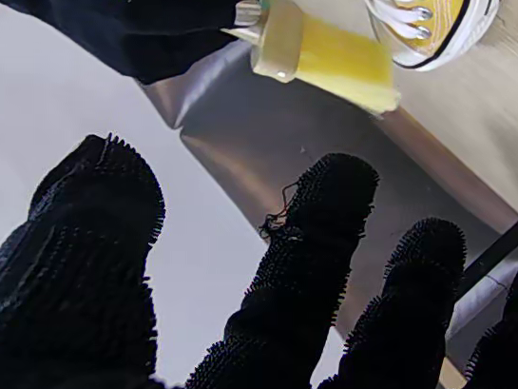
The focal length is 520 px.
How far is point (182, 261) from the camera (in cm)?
61.5
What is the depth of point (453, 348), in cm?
49.9
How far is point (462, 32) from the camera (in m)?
0.275
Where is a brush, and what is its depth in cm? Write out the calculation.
Position in the image: (320, 52)
Edge pixels: (260, 30), (400, 96)
Size in pixels = √((400 − 260)² + (96 − 30)²) = 155 px
Real size ≈ 8.5 cm
Distance = focal length × real size ÷ size in pixels = 520 × 8.5 ÷ 155 = 28.5 cm
